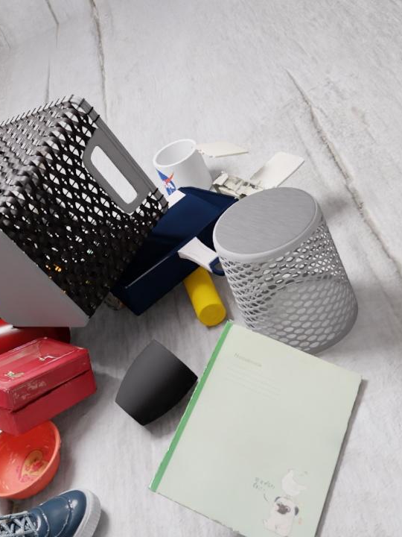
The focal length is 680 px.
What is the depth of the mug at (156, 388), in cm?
96.0
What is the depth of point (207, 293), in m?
1.065
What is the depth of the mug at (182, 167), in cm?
135.6
